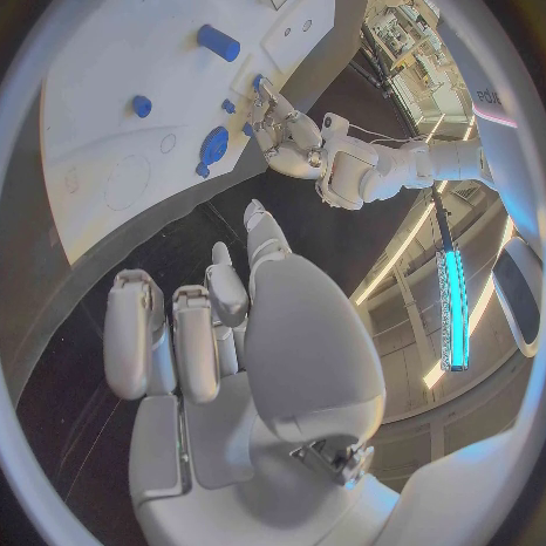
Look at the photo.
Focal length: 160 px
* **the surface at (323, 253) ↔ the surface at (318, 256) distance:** 0.049m
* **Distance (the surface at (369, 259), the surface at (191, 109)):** 1.407m
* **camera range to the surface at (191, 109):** 0.133m
